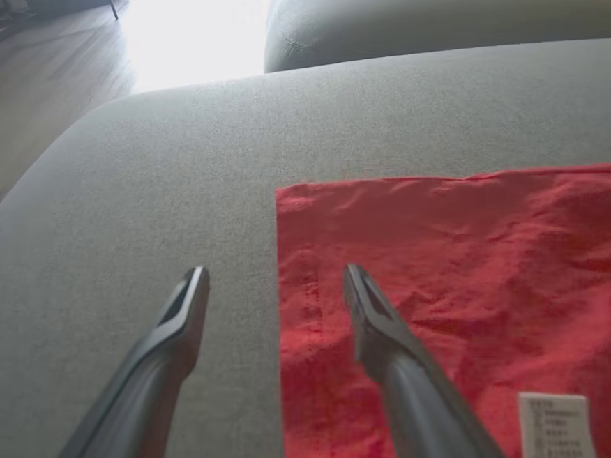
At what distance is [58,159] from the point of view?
0.277 m

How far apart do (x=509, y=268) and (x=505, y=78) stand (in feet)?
0.624

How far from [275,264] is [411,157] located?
109 mm

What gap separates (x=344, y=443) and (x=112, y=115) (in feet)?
1.137

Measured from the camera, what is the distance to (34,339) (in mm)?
158

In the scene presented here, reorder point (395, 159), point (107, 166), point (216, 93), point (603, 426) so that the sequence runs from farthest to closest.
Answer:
point (216, 93) → point (107, 166) → point (395, 159) → point (603, 426)

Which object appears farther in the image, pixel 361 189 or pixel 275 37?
pixel 275 37

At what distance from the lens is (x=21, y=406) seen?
0.452ft

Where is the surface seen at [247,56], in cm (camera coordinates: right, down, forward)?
(-22.1, -66.4, 127.7)

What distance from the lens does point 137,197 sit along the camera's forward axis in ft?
0.713

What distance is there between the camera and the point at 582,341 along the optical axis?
13.1 cm

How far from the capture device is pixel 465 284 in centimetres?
15.2

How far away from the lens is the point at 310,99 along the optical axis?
280 millimetres

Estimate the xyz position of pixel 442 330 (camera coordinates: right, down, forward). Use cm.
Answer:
(5.4, 4.1, 14.2)

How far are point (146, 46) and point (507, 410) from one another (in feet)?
5.810

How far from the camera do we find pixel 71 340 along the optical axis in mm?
155

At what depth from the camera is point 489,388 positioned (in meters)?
0.129

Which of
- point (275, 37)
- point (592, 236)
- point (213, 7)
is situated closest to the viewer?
point (592, 236)

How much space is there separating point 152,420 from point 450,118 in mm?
244

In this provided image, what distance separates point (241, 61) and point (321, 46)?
905mm

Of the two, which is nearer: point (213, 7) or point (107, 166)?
point (107, 166)

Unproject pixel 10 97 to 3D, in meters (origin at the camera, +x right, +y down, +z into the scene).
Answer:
(-1.181, -0.527, 1.213)

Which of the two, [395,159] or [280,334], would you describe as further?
[395,159]
